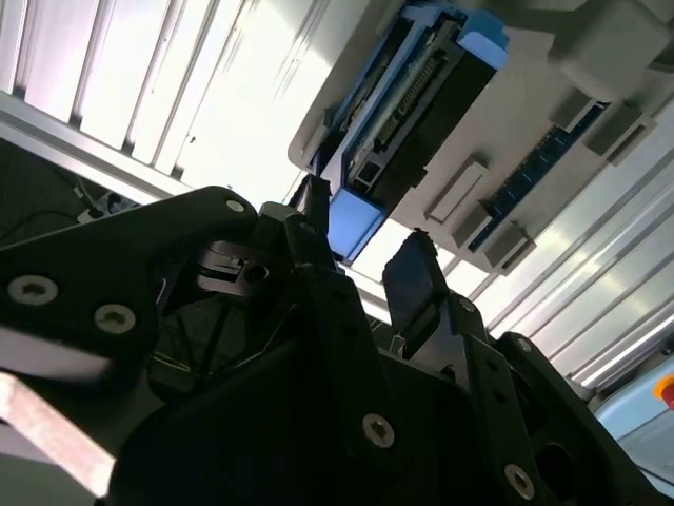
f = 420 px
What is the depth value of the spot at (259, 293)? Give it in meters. 0.107
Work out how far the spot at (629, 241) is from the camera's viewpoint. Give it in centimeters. 35.6
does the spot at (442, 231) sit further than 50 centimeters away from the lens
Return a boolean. false
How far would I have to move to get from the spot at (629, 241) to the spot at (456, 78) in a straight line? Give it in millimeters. 304
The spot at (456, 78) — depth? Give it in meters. 0.143
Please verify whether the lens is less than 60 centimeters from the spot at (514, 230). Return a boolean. true
